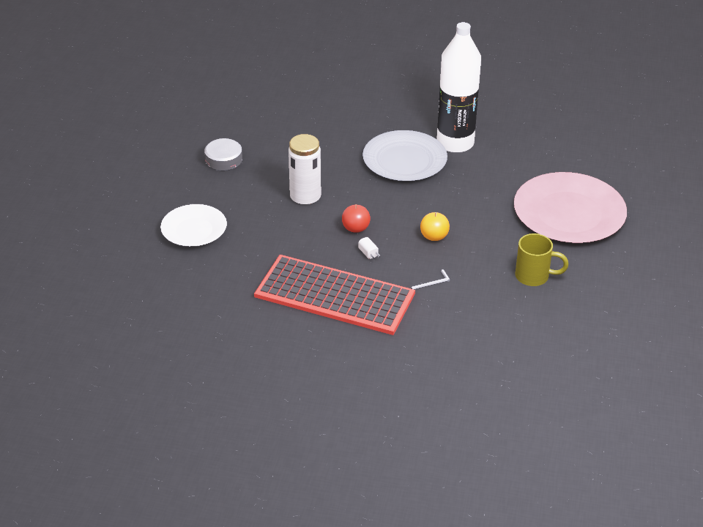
Seen from the camera, the keyboard at x=335, y=294 lies at a depth of 8.7 feet.
Judging by eye, the hex key at x=433, y=282 is 8.9 feet from the camera.
The z-distance from the camera to the bottle at x=458, y=91 is 9.6 feet.
In the comparison between point x=365, y=248 and point x=494, y=516, the closer to the camera is point x=494, y=516.
The depth of the plate at x=193, y=225 is 9.3 feet.
